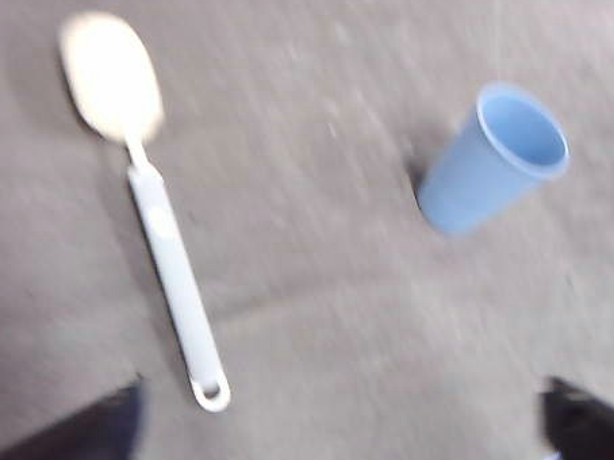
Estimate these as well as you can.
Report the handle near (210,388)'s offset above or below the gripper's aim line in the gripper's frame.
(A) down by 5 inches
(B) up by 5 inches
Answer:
(A) down by 5 inches
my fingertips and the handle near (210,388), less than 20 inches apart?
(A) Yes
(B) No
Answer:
(A) Yes
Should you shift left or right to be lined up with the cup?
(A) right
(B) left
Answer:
(A) right
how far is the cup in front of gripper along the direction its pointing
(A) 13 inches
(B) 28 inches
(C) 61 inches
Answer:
(A) 13 inches
